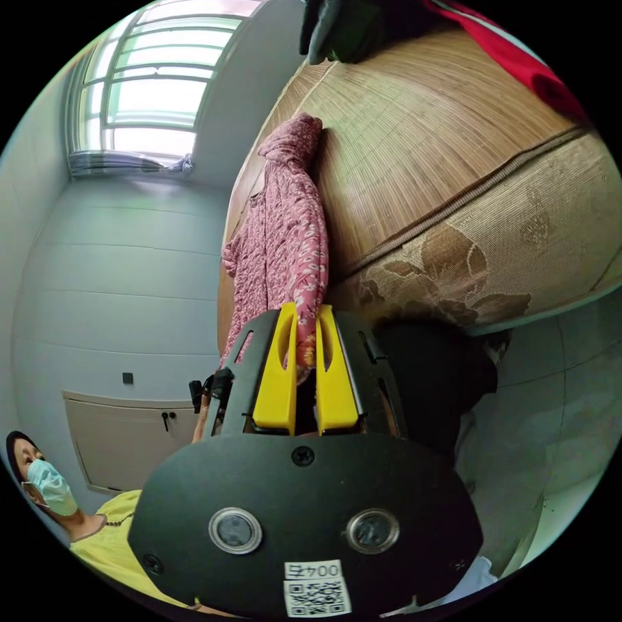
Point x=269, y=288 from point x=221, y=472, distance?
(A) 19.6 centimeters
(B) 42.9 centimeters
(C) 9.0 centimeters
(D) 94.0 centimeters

B

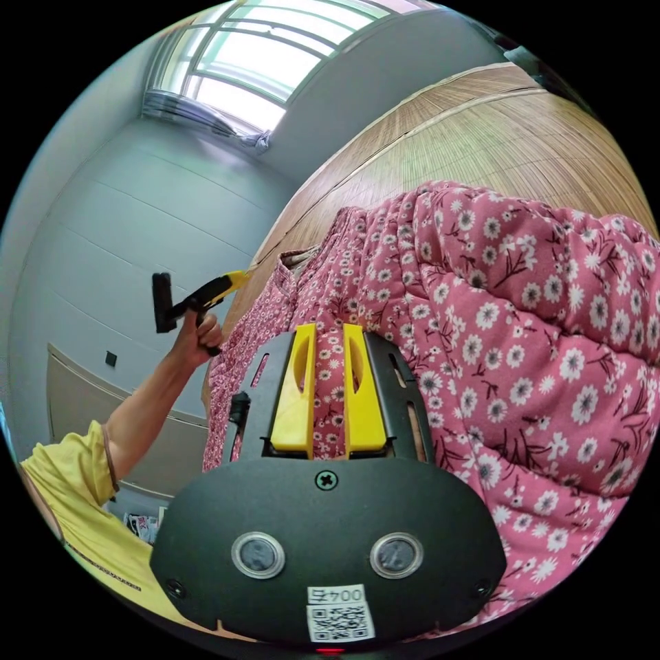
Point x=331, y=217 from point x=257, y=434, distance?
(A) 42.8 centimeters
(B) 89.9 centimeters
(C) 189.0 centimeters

A

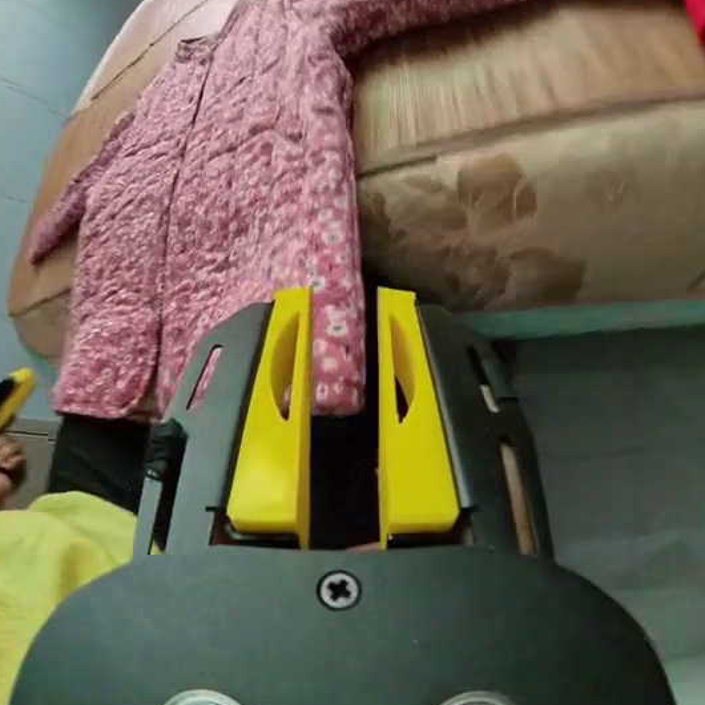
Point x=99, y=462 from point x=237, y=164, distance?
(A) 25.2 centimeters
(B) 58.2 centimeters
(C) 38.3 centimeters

C

